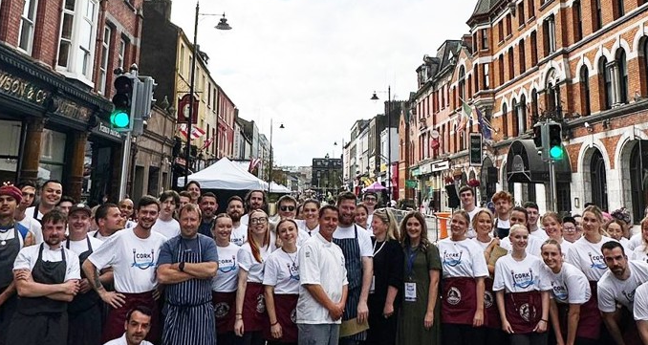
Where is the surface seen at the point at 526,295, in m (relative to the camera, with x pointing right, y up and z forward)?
(2.15, -1.31, 4.20)

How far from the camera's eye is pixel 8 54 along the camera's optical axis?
1092 centimetres

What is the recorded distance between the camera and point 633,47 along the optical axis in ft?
53.7

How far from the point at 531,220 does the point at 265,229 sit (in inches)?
161

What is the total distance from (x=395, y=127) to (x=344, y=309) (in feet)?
197

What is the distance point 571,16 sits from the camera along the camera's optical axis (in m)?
20.9

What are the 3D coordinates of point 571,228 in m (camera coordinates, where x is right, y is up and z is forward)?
(3.65, -0.83, 5.79)

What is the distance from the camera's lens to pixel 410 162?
48005mm

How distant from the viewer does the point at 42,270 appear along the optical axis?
4061mm

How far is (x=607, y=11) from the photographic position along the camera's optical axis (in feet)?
59.4

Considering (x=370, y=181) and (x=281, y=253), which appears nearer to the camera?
(x=281, y=253)

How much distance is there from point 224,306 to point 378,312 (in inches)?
70.9

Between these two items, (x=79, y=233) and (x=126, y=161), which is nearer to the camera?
(x=79, y=233)

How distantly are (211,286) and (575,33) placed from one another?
75.1 ft

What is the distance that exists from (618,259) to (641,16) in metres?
17.3

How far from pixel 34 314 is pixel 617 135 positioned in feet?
66.3

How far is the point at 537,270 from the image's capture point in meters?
4.24

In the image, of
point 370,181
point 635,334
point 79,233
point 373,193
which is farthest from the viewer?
point 370,181

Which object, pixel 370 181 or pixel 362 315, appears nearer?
pixel 362 315

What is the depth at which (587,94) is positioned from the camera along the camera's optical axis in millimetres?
19687

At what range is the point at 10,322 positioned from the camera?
418 centimetres

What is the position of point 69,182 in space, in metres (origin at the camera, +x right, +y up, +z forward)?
(-8.07, -0.35, 14.88)

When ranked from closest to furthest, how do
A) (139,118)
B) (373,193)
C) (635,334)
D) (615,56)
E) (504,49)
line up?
(635,334)
(139,118)
(373,193)
(615,56)
(504,49)
